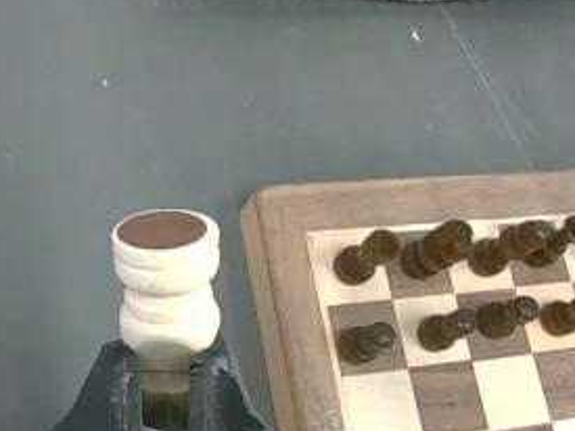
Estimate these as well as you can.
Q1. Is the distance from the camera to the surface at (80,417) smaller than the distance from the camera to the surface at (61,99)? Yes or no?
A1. Yes

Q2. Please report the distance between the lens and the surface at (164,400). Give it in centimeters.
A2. 11.1 cm

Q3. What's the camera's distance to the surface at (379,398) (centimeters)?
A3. 33.8 cm

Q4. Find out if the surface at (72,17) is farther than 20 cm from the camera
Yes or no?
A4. Yes

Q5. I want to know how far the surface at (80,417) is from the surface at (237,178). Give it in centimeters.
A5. 28.0 cm

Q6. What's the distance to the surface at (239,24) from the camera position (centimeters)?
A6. 40.8 cm

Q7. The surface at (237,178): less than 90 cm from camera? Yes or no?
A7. Yes

